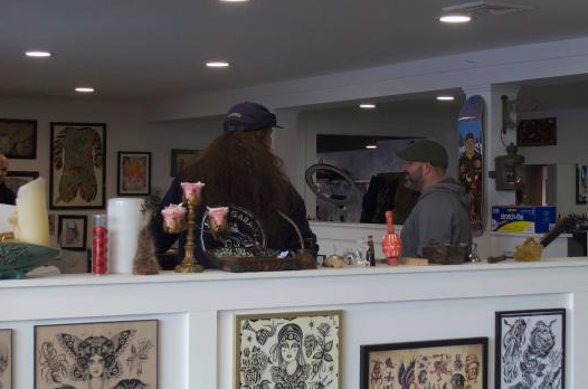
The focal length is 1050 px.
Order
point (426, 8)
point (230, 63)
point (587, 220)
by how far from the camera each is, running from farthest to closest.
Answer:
point (230, 63), point (426, 8), point (587, 220)

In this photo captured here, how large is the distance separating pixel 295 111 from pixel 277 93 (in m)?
0.21

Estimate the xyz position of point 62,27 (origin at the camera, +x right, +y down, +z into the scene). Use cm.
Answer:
(-125, -90, 565)

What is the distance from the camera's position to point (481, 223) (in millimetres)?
6598

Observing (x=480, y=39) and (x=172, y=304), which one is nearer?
(x=172, y=304)

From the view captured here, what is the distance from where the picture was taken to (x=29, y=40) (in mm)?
6194

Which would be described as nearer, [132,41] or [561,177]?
[132,41]

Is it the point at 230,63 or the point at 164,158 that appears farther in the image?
the point at 164,158

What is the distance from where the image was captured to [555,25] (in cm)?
536

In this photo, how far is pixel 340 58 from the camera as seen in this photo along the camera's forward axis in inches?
275

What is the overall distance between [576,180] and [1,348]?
9.33 metres

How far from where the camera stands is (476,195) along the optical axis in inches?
262

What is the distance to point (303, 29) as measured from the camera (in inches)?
225

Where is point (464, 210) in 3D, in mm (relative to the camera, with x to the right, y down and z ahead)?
(757, 72, 4657)

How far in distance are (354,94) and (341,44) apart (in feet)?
4.88

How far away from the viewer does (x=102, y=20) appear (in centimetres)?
542

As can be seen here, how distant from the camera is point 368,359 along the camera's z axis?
3.18m

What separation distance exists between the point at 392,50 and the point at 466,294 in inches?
136

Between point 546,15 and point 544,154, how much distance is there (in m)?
6.76

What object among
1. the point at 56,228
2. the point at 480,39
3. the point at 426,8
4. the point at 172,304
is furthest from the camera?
the point at 56,228

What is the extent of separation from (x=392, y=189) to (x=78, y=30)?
6022mm

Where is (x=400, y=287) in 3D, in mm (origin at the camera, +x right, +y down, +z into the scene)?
(327, 285, 3218)

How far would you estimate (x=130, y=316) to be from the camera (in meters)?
2.84
